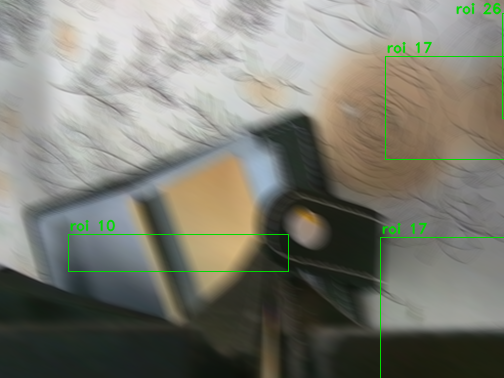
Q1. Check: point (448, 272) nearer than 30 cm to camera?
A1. Yes.

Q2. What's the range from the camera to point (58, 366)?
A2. 3 cm.

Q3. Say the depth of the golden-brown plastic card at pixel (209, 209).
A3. 16 cm.

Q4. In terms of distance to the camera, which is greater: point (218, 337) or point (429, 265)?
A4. Point (429, 265).

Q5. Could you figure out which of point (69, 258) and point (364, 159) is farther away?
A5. Point (69, 258).

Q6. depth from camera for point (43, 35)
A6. 22 cm.

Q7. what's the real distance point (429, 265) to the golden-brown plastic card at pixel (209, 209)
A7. 8 cm.

